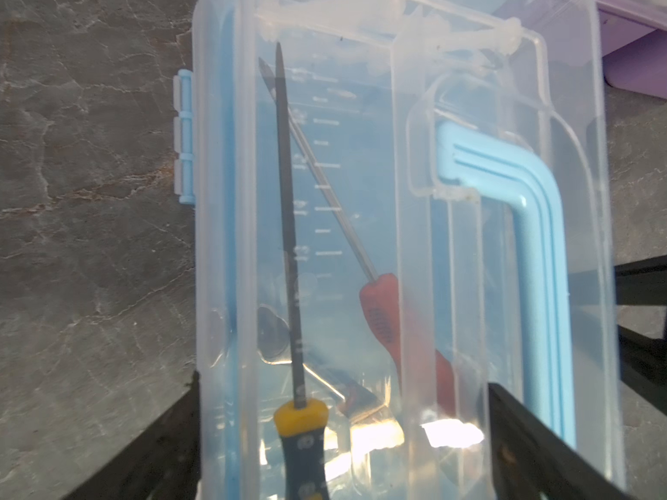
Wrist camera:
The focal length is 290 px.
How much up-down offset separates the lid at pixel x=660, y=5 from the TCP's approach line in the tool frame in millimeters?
135 millimeters up
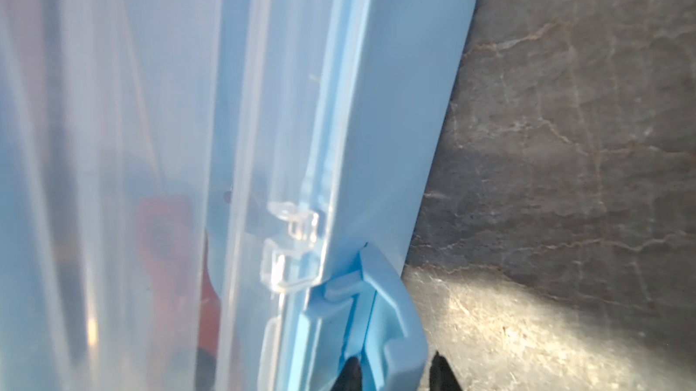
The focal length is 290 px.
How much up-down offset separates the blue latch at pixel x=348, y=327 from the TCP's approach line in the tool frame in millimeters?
14 millimeters up
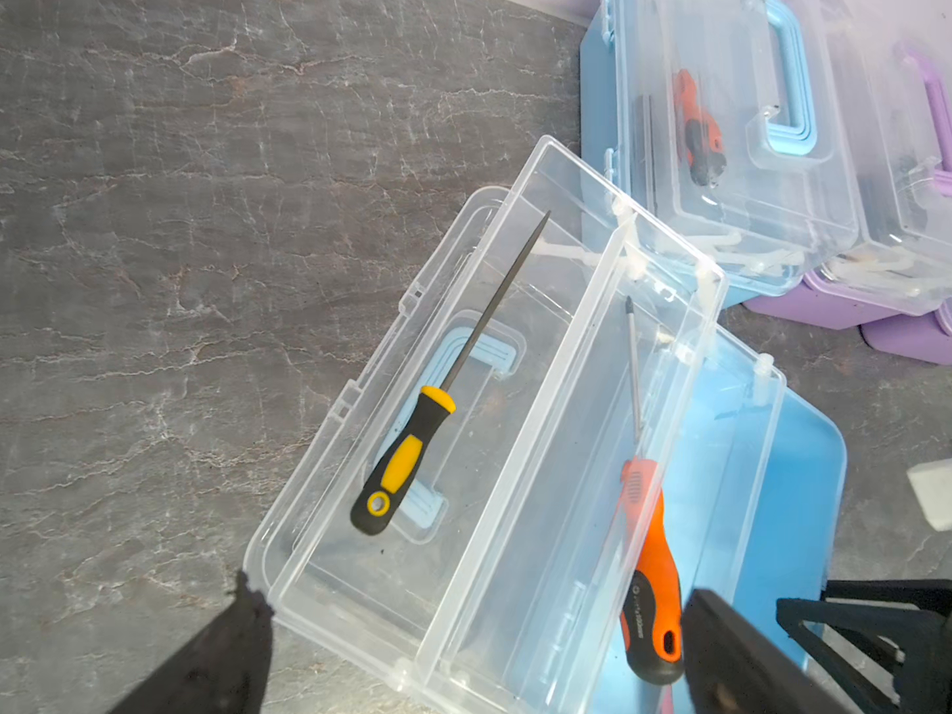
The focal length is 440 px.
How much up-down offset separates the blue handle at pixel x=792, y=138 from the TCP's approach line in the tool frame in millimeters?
83 millimeters up
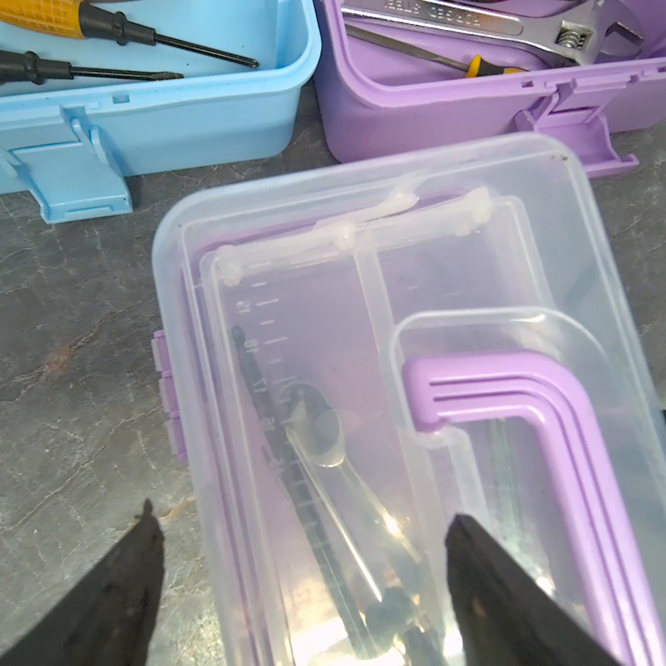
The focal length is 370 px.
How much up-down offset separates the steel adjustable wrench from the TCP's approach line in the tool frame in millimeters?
143 millimeters up
